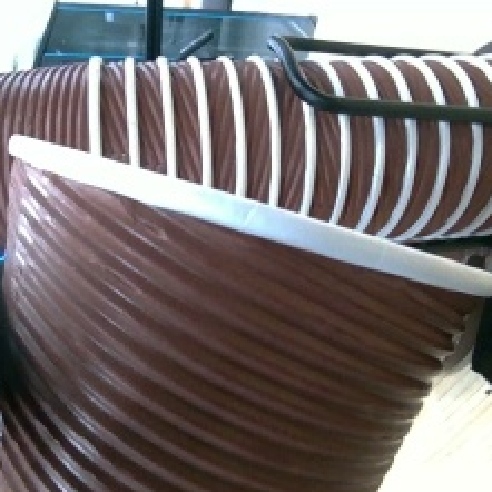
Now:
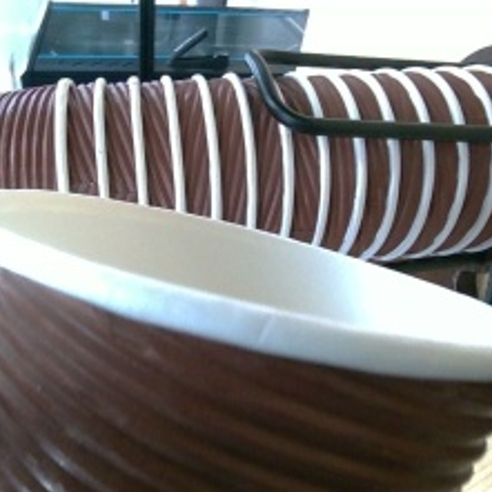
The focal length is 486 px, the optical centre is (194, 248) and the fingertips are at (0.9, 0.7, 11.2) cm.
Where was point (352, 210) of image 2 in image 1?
[370, 187]
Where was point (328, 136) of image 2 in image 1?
[349, 115]
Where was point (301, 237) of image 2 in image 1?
[320, 213]
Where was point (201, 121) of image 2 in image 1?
[228, 98]
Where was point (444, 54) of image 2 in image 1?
[456, 48]
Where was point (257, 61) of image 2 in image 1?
[281, 44]
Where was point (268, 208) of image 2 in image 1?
[290, 184]
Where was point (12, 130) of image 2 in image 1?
[47, 101]
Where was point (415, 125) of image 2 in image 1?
[432, 106]
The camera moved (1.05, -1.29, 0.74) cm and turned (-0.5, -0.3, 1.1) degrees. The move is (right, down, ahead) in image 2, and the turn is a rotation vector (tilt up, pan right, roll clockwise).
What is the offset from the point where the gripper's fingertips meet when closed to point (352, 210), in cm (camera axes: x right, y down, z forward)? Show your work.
In image 1: (370, 187)
Lens distortion: small
With the camera's turn undone = (370, 187) rotated by (0.5, 0.3, -1.1) degrees = (372, 179)
Parallax in y = 179 − 210 = -31 px
Pixels from centre = 179 − 248 = -69 px
Depth = (focal length × move down − pixels from centre × move ahead) / parallax = (486 × (-1.29) − (-69) × 0.74) / (-31) = (-626.94 − (-51.06)) / (-31) = -575.88 / (-31) = 18.6 cm
Right of the camera = (x − centre x) × depth / focal length = (352 − 194) × 18.6 / 486 = 6.0 cm
Down from the camera = (y − centre y) × depth / focal length = (210 − 248) × 18.6 / 486 = -1.5 cm
From the fingertips = (right, down, depth) − fingertips = (6.0, -1.5, 18.6) − (0.9, 0.7, 11.2) = (5.1, -2.2, 7.4) cm
Between the fingers? no
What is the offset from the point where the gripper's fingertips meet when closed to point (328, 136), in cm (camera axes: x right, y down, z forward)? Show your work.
In image 1: (349, 115)
Lens distortion: small
With the camera's turn undone = (349, 115) rotated by (0.5, 0.3, -1.1) degrees = (350, 107)
Parallax in y = 107 − 136 = -29 px
Pixels from centre = 107 − 248 = -141 px
Depth = (focal length × move down − pixels from centre × move ahead) / parallax = (486 × (-1.29) − (-141) × 0.74) / (-29) = (-626.94 − (-104.34)) / (-29) = -522.6 / (-29) = 18.0 cm
Right of the camera = (x − centre x) × depth / focal length = (328 − 194) × 18.0 / 486 = 5.0 cm
Down from the camera = (y − centre y) × depth / focal length = (136 − 248) × 18.0 / 486 = -4.1 cm
From the fingertips = (right, down, depth) − fingertips = (5.0, -4.1, 18.0) − (0.9, 0.7, 11.2) = (4.1, -4.8, 6.8) cm
Between the fingers? no
